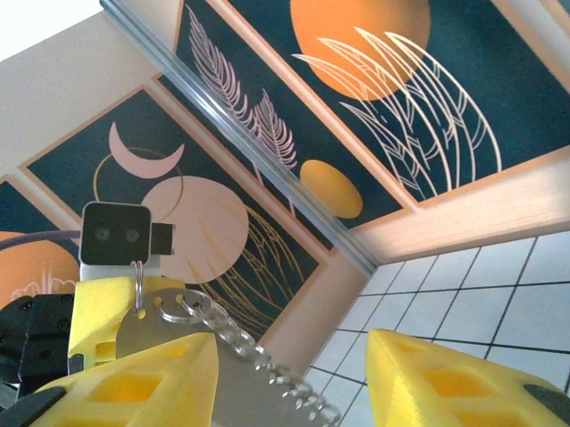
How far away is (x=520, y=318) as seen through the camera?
45.1cm

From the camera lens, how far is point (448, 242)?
0.712m

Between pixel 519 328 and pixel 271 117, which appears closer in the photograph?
pixel 519 328

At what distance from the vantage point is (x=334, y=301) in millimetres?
895

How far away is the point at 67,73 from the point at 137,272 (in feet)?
2.513

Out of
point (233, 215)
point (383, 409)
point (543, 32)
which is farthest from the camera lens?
point (233, 215)

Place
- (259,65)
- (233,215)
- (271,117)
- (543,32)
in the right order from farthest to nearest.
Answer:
(233,215) > (271,117) > (259,65) > (543,32)

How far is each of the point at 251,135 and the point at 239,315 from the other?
1.426 ft

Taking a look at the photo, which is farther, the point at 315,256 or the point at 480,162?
the point at 315,256

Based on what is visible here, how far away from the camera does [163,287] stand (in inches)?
6.25

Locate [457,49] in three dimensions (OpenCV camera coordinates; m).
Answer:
(0.221, -0.210, 0.456)

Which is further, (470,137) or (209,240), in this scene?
(209,240)

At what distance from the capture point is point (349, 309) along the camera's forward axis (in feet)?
2.774

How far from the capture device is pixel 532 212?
21.53 inches

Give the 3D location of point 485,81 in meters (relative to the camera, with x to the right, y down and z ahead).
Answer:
(0.260, -0.171, 0.462)

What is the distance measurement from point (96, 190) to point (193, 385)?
2.596 feet

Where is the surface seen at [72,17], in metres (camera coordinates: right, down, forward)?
(-0.510, -0.471, 0.852)

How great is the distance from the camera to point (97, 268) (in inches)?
8.86

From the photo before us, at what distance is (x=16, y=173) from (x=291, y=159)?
1.899 ft

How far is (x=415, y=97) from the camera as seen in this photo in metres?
0.542

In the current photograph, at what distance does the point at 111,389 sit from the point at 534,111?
54.1cm

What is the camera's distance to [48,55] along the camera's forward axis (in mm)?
785

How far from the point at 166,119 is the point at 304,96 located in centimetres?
36.0
